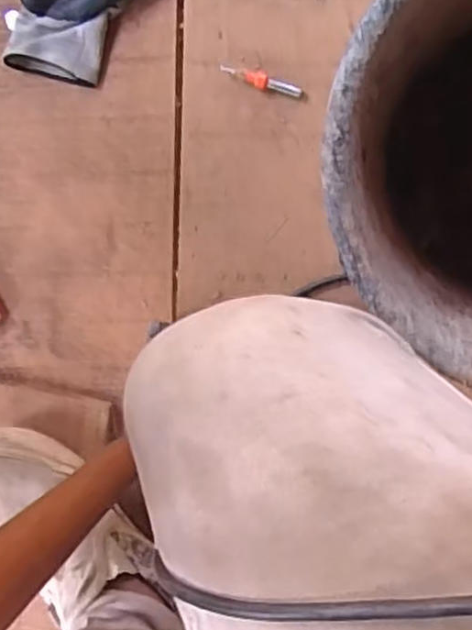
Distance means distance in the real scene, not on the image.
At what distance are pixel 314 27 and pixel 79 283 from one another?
0.290 meters

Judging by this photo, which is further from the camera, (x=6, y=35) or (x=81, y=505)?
(x=6, y=35)

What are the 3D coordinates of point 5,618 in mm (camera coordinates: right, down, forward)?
(-102, 134, 327)

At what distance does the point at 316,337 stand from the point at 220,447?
0.065 m

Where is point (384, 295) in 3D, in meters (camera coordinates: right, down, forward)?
(0.082, -0.011, 0.391)

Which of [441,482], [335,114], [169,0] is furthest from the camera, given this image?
[169,0]

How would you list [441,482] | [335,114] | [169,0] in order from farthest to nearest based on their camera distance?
[169,0]
[335,114]
[441,482]

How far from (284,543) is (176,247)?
0.361 metres

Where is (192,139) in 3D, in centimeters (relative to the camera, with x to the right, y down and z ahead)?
(-3.5, -14.5, 58.7)

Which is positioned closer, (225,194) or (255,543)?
(255,543)

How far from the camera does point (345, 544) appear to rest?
271mm

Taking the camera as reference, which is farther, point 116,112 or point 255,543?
point 116,112

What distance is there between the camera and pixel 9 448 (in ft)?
1.942

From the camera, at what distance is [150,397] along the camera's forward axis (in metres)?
0.324

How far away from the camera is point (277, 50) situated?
0.564m

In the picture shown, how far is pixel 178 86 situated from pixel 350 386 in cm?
37.0

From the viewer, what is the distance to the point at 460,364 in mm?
390

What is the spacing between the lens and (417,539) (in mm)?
267

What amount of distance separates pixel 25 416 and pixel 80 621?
0.584 feet

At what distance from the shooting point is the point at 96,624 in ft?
1.727

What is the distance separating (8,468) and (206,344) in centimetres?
34.9

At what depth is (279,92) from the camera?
0.569m

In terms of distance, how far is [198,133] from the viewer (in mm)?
584
